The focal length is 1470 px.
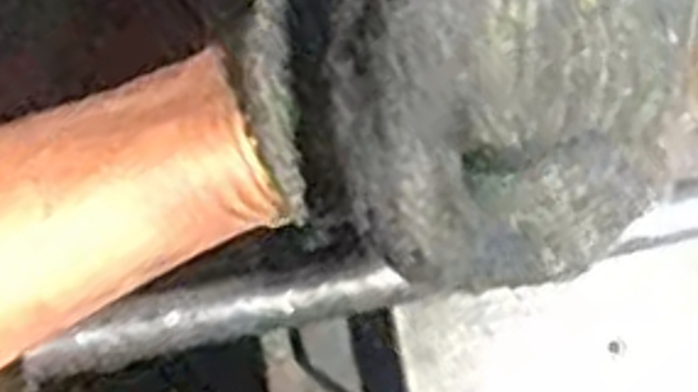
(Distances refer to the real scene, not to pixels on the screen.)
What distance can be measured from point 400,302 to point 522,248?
0.18 metres

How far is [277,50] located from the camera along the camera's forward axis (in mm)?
379

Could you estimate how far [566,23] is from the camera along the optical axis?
32.3 cm

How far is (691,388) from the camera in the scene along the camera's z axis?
1.668 feet

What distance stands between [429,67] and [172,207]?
0.306ft

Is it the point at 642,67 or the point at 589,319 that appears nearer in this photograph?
the point at 642,67

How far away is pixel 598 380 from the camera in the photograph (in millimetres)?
514

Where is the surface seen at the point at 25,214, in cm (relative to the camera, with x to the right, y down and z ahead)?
(-7.9, 0.4, 37.4)

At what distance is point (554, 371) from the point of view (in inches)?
20.32

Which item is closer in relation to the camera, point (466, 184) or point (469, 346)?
point (466, 184)

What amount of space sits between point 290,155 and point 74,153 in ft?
0.18

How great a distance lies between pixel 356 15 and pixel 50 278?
0.342ft

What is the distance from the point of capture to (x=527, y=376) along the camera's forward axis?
1.696 ft

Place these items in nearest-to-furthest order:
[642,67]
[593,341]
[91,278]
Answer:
[642,67], [91,278], [593,341]

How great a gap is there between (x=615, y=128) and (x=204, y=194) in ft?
0.37

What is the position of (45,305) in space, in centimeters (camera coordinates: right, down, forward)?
(-7.5, 2.7, 37.9)

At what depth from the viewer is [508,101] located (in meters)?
0.32

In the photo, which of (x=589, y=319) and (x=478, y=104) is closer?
(x=478, y=104)

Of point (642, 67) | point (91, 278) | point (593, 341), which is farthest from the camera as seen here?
point (593, 341)

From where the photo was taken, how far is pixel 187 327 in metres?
0.51

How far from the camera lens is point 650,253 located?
51.8 cm

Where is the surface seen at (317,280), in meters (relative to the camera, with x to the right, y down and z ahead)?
(-0.011, 0.029, 0.513)

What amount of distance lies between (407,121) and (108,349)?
0.22 m
